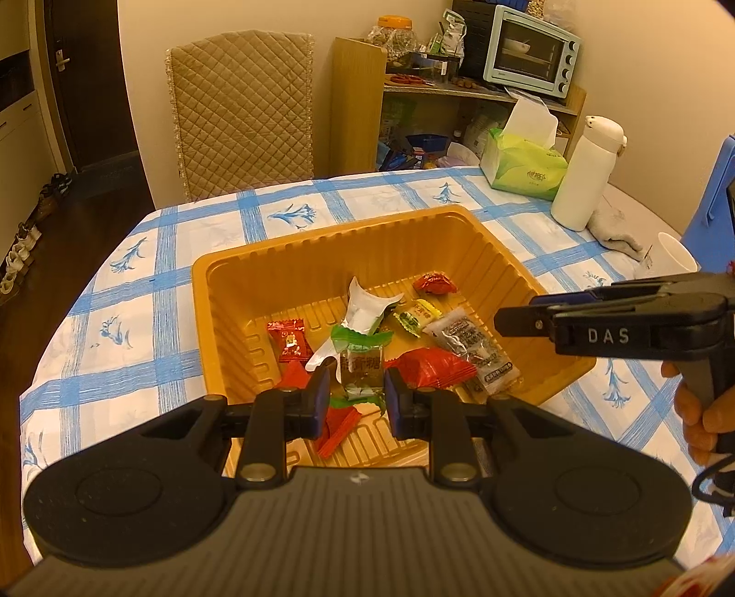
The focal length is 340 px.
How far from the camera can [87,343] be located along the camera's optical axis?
26.5 cm

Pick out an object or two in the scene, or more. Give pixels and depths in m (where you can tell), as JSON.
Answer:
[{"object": "quilted chair", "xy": [243, 106], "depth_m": 0.862}, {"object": "white bottle", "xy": [581, 177], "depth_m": 0.414}, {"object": "green tissue box", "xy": [524, 167], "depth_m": 0.485}, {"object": "orange plastic tray", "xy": [294, 256], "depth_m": 0.294}, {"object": "toaster oven", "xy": [533, 50], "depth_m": 0.905}, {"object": "paper cup", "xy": [675, 253]}]

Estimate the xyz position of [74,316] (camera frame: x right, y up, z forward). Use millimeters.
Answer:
(-319, -29, 284)

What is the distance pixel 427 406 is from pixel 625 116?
4.572 feet

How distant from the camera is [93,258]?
4.675ft

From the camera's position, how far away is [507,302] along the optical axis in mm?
298

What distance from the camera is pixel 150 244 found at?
37.0 centimetres

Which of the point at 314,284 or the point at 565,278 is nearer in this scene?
the point at 314,284

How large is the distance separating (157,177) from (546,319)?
4.446 feet

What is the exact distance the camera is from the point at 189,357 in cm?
27.3

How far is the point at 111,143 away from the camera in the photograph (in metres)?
2.058

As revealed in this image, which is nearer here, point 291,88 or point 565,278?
point 565,278

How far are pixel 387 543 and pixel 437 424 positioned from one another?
1.61 inches

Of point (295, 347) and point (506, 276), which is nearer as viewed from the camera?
point (295, 347)

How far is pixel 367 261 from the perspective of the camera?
1.077 feet

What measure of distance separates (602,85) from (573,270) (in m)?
1.105

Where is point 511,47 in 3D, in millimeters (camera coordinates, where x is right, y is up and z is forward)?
(524, 844, 875)

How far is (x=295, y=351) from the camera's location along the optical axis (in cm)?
26.6
